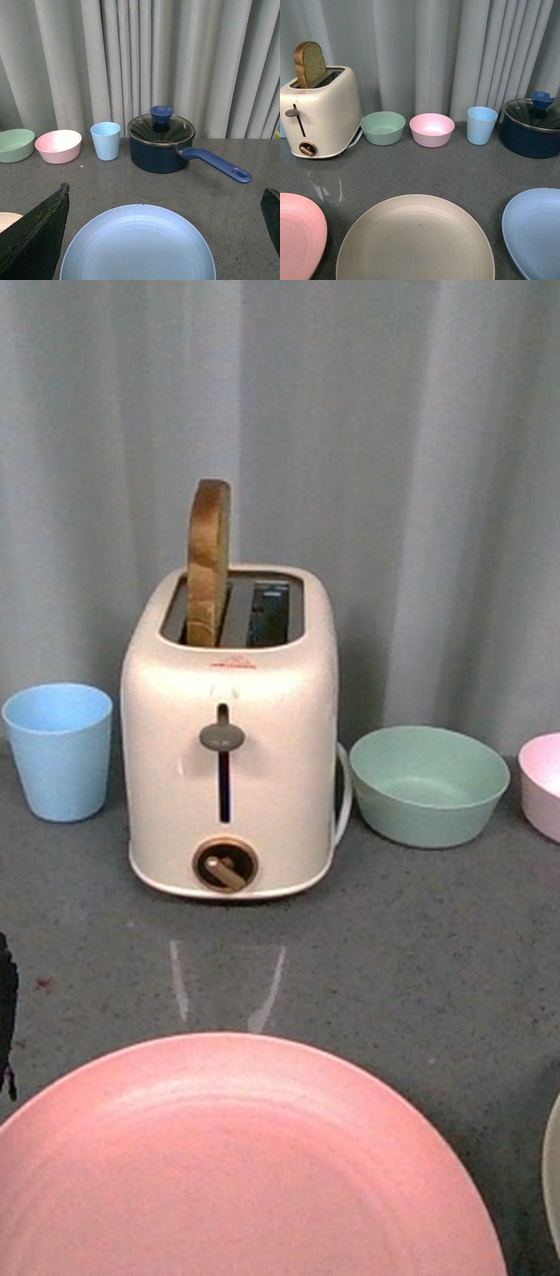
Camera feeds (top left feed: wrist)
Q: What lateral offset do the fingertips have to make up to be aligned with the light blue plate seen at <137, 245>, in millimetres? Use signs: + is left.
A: 18
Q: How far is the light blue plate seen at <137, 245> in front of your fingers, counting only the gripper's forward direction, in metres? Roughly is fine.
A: 0.18
